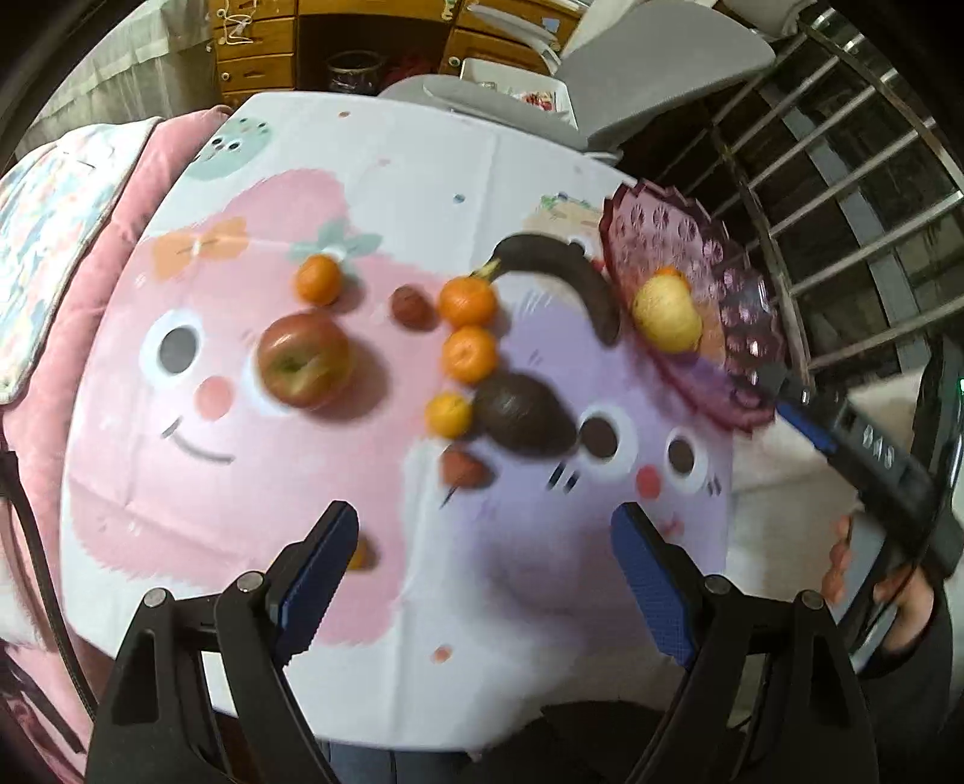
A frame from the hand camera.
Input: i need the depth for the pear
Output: 11.3 inches
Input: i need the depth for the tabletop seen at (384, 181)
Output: 12.0 inches
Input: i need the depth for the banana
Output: 12.4 inches
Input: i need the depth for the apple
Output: 8.0 inches
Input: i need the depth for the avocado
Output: 9.4 inches
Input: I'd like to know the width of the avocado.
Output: 2.1 inches
